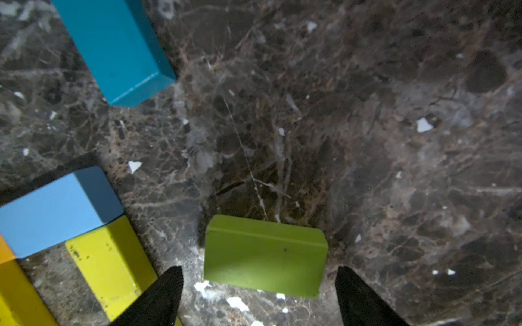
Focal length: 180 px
Estimate the actual length of the lime-green block seen at (265, 254). Use m.
0.059
How far does the camera sit from the lime-green block seen at (265, 254)? Use m.
0.090
The table seen at (395, 141) is how far from the lime-green block seen at (265, 254)? Use m.
0.082
